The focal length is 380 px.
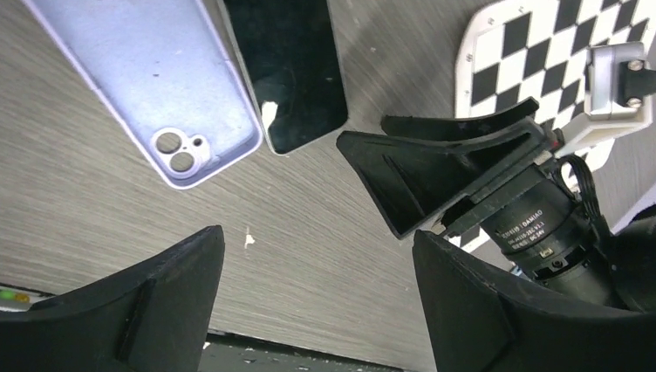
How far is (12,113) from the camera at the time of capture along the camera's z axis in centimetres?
20.1

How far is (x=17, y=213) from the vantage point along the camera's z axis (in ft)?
0.745

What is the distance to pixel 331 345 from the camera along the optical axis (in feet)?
1.605

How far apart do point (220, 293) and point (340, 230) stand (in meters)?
0.130

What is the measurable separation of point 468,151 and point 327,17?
0.434ft

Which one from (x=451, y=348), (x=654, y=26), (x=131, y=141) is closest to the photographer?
(x=451, y=348)

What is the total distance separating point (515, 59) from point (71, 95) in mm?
384

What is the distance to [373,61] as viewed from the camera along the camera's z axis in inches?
11.80

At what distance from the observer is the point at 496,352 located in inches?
3.09

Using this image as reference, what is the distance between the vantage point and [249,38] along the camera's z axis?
23.4 cm

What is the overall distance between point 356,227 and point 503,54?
0.225m

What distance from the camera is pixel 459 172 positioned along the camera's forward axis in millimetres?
215

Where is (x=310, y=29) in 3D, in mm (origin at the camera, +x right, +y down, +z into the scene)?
(-11, -105, 252)

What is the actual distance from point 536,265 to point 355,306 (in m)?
0.268

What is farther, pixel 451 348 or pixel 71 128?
pixel 71 128

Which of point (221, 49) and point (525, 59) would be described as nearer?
point (221, 49)

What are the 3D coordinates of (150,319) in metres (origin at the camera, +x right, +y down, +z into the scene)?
(-0.041, 0.031, 0.086)

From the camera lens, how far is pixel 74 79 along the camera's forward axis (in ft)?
0.678

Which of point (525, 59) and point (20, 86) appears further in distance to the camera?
point (525, 59)

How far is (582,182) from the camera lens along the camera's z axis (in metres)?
0.249

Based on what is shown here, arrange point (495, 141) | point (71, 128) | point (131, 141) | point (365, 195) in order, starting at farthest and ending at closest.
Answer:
point (365, 195)
point (131, 141)
point (71, 128)
point (495, 141)

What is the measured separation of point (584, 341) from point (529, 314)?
14mm

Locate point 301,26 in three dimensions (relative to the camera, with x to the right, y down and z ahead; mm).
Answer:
(-18, -105, 248)
